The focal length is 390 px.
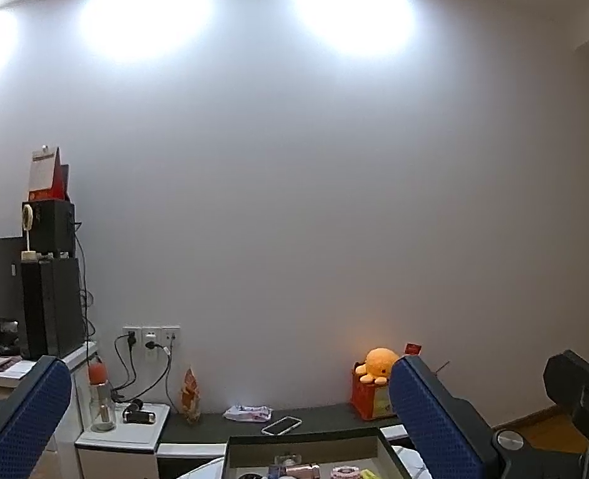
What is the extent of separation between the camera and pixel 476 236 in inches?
68.12

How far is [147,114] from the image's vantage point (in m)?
1.491

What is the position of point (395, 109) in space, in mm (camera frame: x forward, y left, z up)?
(1684, -486, 595)

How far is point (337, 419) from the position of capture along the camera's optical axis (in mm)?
1409

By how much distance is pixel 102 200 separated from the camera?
56.84 inches

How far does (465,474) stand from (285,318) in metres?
1.508

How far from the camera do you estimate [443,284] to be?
168.7 cm

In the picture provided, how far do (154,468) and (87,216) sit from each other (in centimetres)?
103.4

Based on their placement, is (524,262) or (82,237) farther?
(524,262)

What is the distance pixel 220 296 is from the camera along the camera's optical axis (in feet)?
4.960

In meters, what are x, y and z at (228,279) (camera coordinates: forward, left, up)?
(1.520, 0.263, -0.161)

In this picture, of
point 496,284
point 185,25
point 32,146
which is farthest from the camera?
point 496,284

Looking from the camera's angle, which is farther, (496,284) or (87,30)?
(496,284)

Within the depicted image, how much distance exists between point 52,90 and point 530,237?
2.493 m

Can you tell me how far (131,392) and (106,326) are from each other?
30.2 centimetres

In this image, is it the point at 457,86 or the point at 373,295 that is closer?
the point at 373,295

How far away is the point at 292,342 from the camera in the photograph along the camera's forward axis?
1555 millimetres

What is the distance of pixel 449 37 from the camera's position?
1774 mm

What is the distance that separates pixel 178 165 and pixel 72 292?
0.665 metres

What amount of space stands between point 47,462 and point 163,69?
5.293 feet

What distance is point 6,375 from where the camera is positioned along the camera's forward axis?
872 mm

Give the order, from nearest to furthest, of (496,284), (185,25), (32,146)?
(32,146)
(185,25)
(496,284)

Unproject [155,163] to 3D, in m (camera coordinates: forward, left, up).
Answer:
(1.488, 0.565, 0.316)
